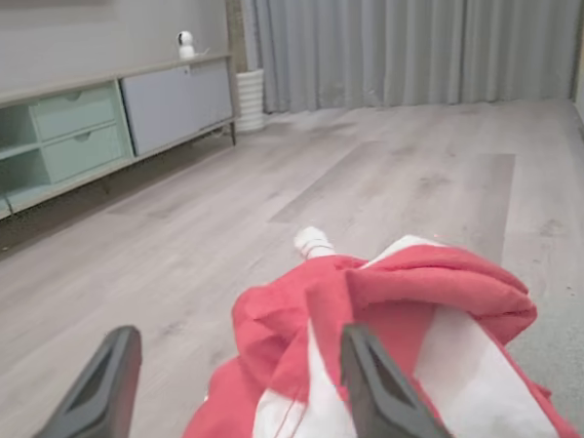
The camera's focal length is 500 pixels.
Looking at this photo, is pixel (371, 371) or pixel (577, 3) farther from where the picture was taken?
pixel (577, 3)
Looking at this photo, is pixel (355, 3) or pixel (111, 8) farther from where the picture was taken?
pixel (355, 3)
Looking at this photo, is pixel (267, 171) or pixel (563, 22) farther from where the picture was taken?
pixel (563, 22)
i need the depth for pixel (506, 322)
about 0.23 m
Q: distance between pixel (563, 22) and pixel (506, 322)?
about 3.60 m
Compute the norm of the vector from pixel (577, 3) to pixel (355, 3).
about 1.31 m
